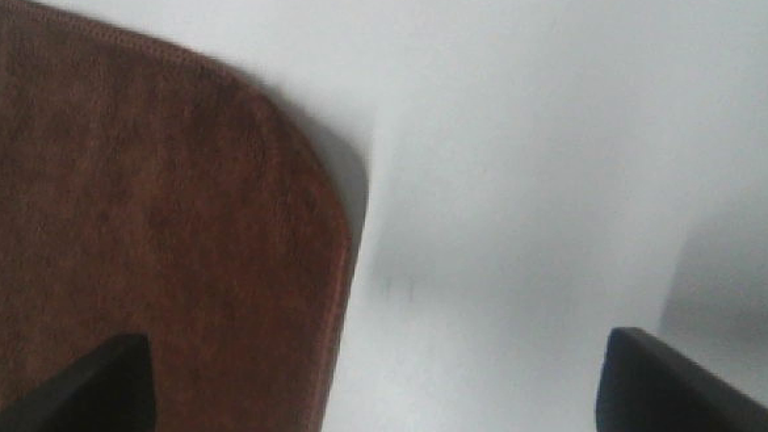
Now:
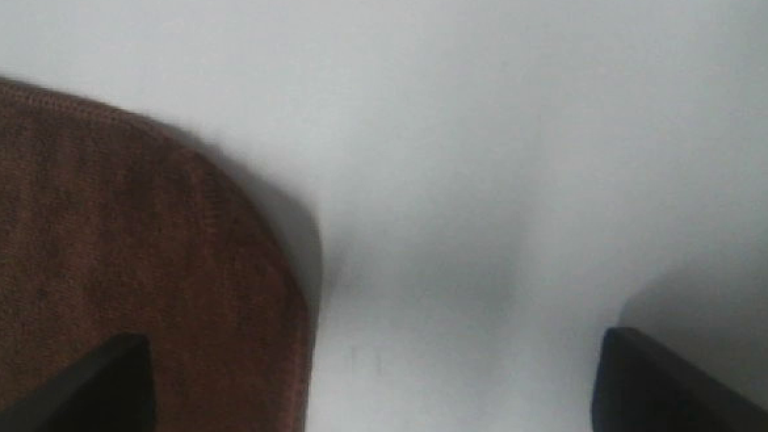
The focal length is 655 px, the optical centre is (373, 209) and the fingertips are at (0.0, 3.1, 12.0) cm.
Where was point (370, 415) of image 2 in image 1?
[399, 338]
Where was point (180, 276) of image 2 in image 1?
[235, 207]
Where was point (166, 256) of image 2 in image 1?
[224, 188]
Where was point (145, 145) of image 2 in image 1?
[212, 84]
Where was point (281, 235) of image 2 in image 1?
[331, 174]
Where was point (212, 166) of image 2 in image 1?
[273, 106]
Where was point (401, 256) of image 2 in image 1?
[440, 196]
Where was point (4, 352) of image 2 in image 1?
[63, 272]
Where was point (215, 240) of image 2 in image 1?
[271, 176]
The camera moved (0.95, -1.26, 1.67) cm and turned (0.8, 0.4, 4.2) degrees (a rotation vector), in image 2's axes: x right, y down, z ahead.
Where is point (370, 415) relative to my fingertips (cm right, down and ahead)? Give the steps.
Same point in image 1: (399, 338)
Lens distortion: small
With the camera's turn undone = (399, 338) rotated by (-0.8, -0.4, -4.2) degrees = (404, 345)
Parallax in y = 345 - 415 = -70 px
Pixels from centre = 345 - 209 = 136 px
Depth = (focal length × move down - pixels from centre × move ahead) / parallax = (655 × (-1.26) - 136 × 1.67) / (-70) = (-825.3 - 227.12) / (-70) = -1052.42 / (-70) = 15.0 cm
Right of the camera = (x - centre x) × depth / focal length = (370 - 373) × 15.0 / 655 = -0.1 cm
Down from the camera = (y - centre y) × depth / focal length = (415 - 209) × 15.0 / 655 = 4.7 cm
Offset = (right, down, depth) - fingertips = (-0.1, 4.7, 15.0) - (0.0, 3.1, 12.0) = (-0.1, 1.6, 3.0) cm
Between the fingers? no
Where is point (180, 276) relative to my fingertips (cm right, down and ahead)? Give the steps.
Same point in image 1: (235, 207)
Lens distortion: small
With the camera's turn undone = (235, 207) rotated by (-0.8, -0.4, -4.2) degrees = (231, 226)
Parallax in x = 231 - 180 = 51 px
Pixels from centre = 231 - 373 = -142 px
Depth = (focal length × move right - pixels from centre × move ahead) / parallax = (655 × 0.95 - (-142) × 1.67) / 51 = (622.25 - (-237.14)) / 51 = 859.39 / 51 = 16.9 cm
Right of the camera = (x - centre x) × depth / focal length = (180 - 373) × 16.9 / 655 = -5.0 cm
Down from the camera = (y - centre y) × depth / focal length = (276 - 209) × 16.9 / 655 = 1.7 cm
Offset = (right, down, depth) - fingertips = (-5.0, 1.7, 16.9) - (0.0, 3.1, 12.0) = (-5.0, -1.4, 4.9) cm
Between the fingers? no
